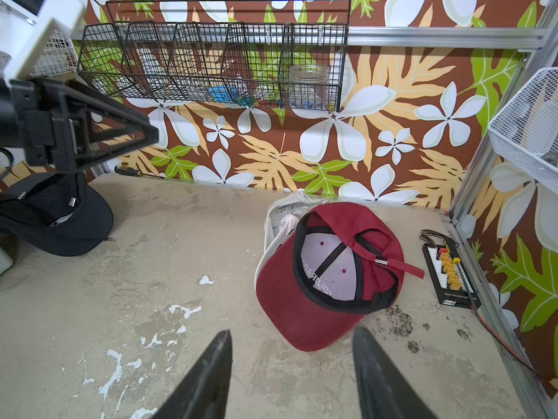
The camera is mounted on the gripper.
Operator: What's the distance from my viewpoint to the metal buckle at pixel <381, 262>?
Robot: Roughly 39.9 cm.
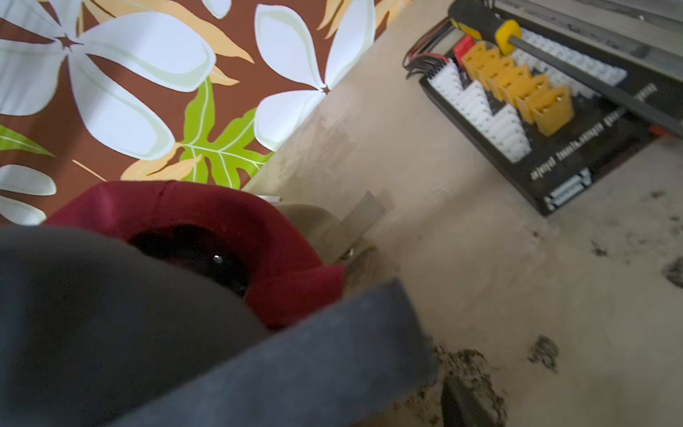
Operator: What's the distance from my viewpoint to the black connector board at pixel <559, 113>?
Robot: Roughly 14.0 cm.
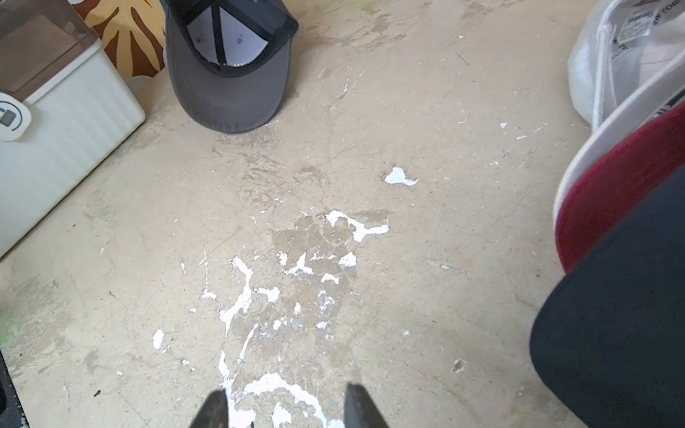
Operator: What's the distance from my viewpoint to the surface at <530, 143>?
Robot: Roughly 35.2 cm.
